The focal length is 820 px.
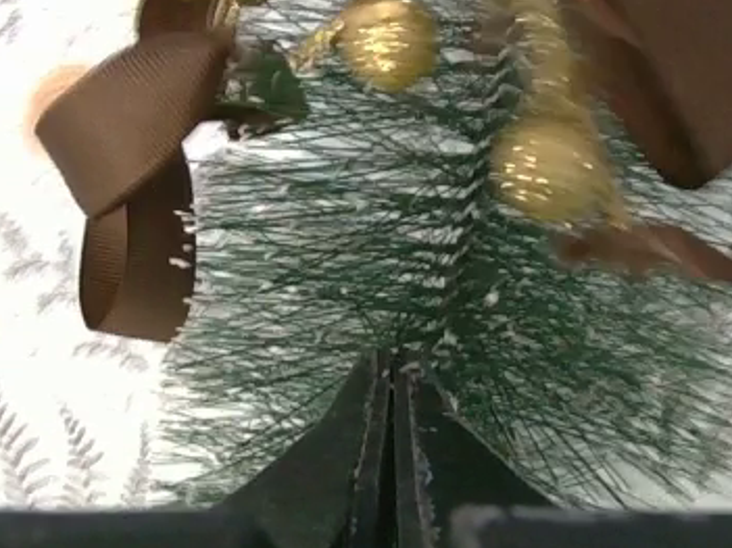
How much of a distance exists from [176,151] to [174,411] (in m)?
0.182

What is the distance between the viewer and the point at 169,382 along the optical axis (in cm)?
30.6

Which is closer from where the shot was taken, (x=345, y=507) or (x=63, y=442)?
(x=345, y=507)

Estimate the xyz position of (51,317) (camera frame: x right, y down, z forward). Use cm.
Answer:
(-12.3, 1.7, 32.4)

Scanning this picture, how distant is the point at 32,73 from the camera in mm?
334

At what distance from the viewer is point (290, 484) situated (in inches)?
3.39

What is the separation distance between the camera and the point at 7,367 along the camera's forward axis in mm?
330

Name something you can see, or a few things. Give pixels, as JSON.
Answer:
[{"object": "gold berry sprig", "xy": [526, 157]}]

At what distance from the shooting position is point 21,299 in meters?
0.330

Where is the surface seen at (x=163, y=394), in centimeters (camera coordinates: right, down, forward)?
(-7.5, 4.5, 30.7)

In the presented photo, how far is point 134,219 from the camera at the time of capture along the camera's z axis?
15.9 centimetres

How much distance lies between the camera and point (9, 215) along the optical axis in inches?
13.15

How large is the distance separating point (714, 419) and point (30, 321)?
10.01 inches

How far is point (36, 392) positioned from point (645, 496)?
230 millimetres

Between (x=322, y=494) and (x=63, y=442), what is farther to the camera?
(x=63, y=442)

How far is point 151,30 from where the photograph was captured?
0.458 ft

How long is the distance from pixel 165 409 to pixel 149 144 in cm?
18.4

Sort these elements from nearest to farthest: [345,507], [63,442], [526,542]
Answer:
[526,542]
[345,507]
[63,442]
